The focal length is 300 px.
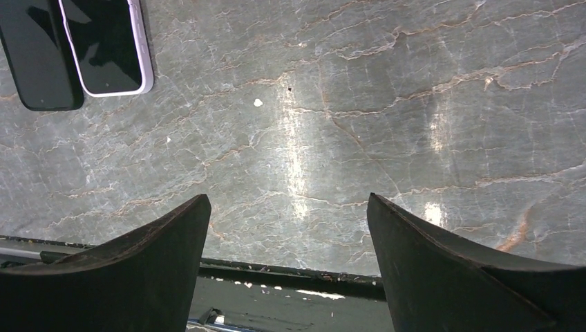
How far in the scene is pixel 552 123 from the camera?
0.591 ft

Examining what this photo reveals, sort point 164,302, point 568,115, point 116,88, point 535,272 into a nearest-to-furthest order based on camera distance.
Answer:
point 535,272 < point 164,302 < point 568,115 < point 116,88

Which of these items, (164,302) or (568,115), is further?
(568,115)

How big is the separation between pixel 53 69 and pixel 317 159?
10.39 inches

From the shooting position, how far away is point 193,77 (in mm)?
248

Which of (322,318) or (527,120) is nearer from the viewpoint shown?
(527,120)

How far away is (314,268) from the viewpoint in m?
0.266

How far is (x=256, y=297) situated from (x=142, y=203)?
15.3 cm

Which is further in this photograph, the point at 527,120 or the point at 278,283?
the point at 278,283

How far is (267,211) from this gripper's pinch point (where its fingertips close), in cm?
11.8

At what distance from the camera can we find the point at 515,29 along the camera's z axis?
0.566ft

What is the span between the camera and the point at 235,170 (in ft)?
0.859

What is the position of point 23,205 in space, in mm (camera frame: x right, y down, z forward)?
(-344, 50, 379)

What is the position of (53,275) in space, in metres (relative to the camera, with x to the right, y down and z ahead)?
(-0.042, 0.019, 0.052)

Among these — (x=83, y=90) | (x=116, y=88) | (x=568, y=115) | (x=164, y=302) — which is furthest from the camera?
(x=83, y=90)

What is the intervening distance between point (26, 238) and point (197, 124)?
0.340 m

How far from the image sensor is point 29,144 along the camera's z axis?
34.0cm

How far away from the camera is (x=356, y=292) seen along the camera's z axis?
26.0 cm

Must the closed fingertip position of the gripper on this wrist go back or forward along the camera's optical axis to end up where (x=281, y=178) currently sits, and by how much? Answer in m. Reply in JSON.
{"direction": "forward", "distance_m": 0.100}

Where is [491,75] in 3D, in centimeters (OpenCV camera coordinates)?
(12.4, -5.6, 18.3)

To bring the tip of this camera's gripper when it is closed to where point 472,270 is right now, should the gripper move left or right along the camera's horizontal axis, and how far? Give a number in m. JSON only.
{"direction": "right", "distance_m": 0.041}

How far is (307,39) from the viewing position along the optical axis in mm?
211

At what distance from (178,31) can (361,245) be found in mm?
229

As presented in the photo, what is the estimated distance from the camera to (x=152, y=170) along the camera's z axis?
29.2 cm

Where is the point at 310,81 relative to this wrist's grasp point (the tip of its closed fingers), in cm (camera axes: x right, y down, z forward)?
(1.6, -8.0, 7.0)

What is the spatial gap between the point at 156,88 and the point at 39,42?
12.4 cm

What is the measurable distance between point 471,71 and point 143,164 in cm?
28.7
